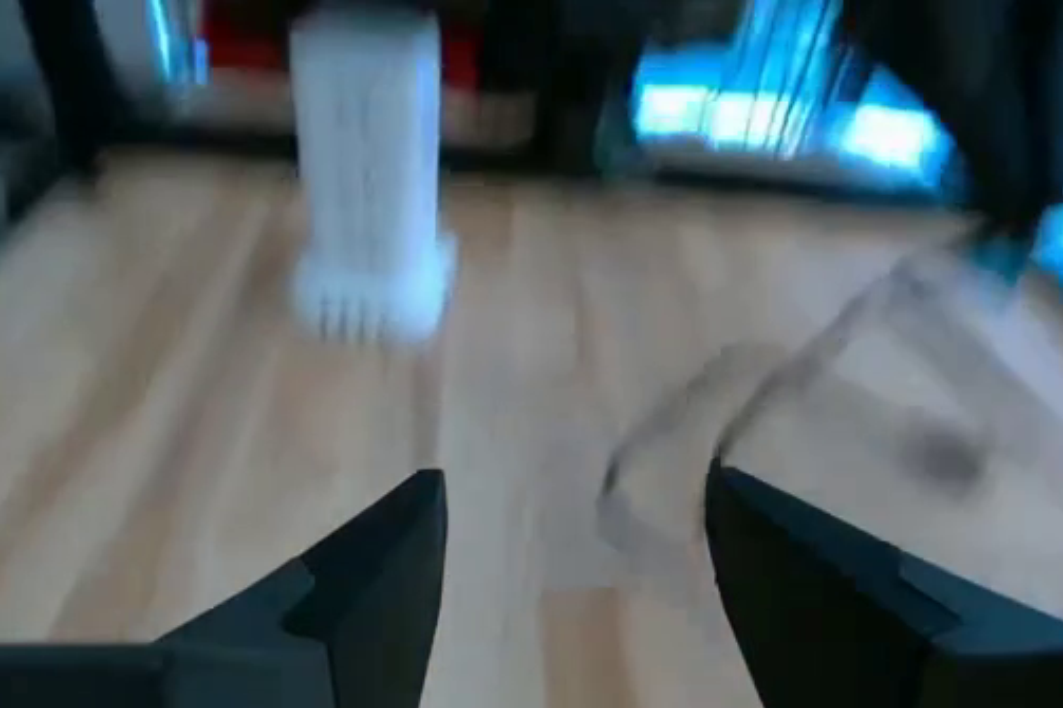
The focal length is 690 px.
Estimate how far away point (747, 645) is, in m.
0.09
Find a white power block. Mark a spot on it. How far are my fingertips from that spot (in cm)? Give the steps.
Where the fingertips would meet: at (584, 498), depth ≈ 10.9 cm
White power block: at (379, 261), depth ≈ 36.7 cm
Ahead = object depth − fingertip depth = 36.7 − 10.9 = 25.8 cm
Right of the fingertips ≈ -8.5 cm
Down from the fingertips ≈ -8.3 cm
Total distance = √(ahead² + right² + down²) = √(25.8² + (-8.5)² + (-8.3)²) = 28.4 cm
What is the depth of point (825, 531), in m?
0.08
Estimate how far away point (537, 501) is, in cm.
30.9
